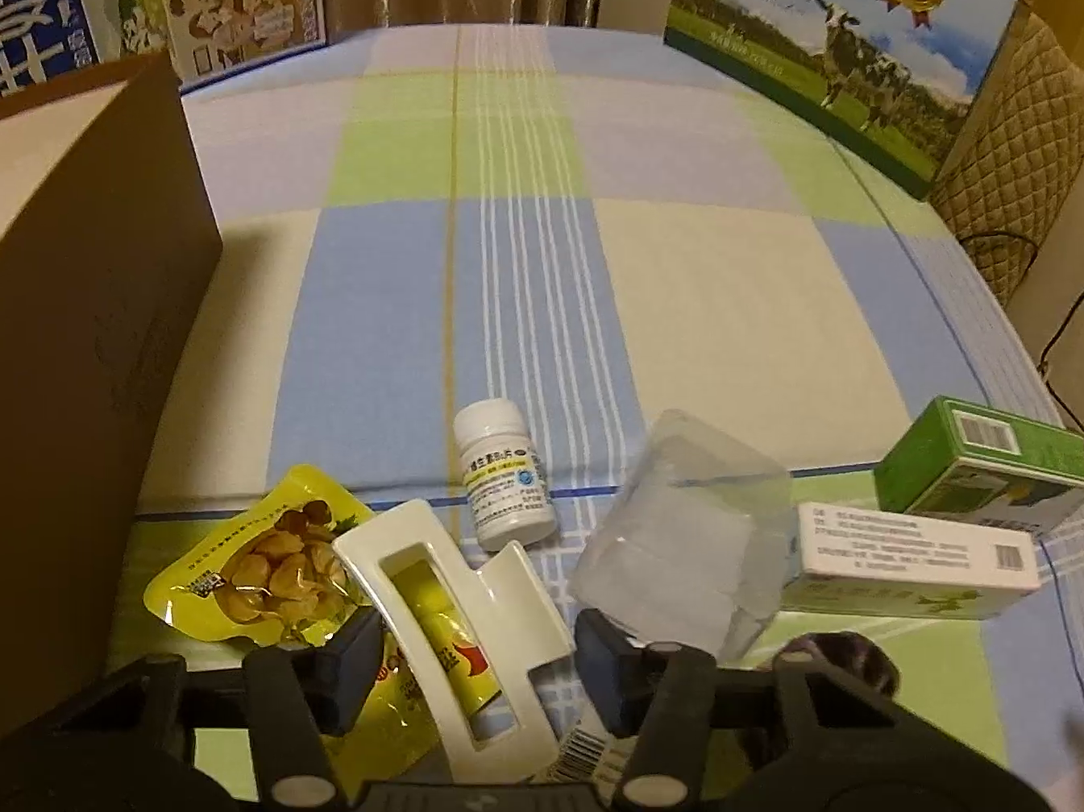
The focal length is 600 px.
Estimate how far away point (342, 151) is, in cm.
31.4
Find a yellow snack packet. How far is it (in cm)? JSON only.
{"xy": [268, 579], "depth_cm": 17.5}
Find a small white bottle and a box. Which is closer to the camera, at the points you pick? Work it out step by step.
Small white bottle: at (505, 484), depth ≈ 19.0 cm
Box: at (855, 561), depth ≈ 16.4 cm
Comparison: 16.4 < 19.0
Closer to the camera: box
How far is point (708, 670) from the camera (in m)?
0.09
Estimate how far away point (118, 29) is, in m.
0.28
